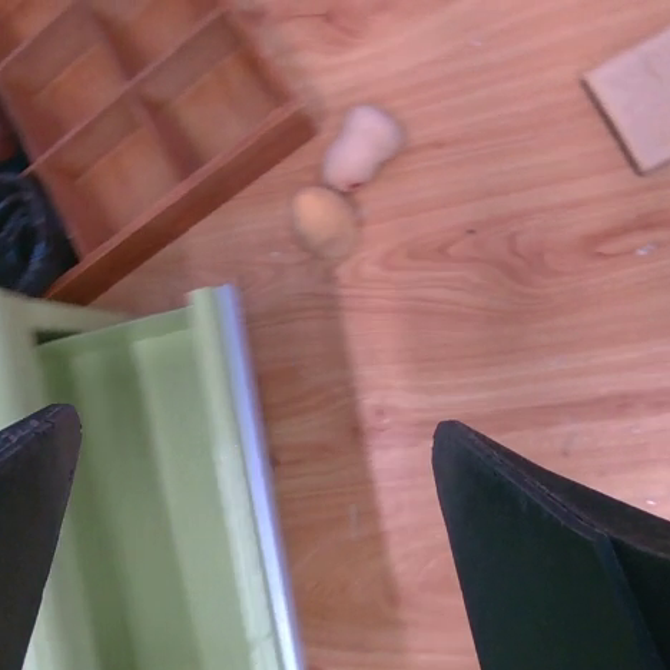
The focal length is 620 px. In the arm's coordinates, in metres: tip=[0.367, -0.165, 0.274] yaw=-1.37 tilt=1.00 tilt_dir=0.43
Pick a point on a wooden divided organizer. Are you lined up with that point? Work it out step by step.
Wooden divided organizer: at (151, 108)
Spot straight below the gripper: (396, 414)
Gap right in the image ≈ -0.166 m
Gap up in the image ≈ 0.212 m
Image right, in the arm's axes = (cos(yaw), sin(yaw)) = (cos(-1.37), sin(-1.37)) = (0.199, -0.980)
Image up, in the arm's axes = (-sin(yaw), cos(yaw)) = (0.980, 0.199)
Move = gap right × image right + gap up × image up = -0.166 × (0.199, -0.980) + 0.212 × (0.980, 0.199) = (0.175, 0.205) m
Goal = tip + move = (0.367, -0.165) + (0.175, 0.205) = (0.542, 0.040) m
Length of the move = √(0.175² + 0.205²) = 0.270 m
Lined up (within 0.02 m)? 0.270 ≥ 0.02, so no
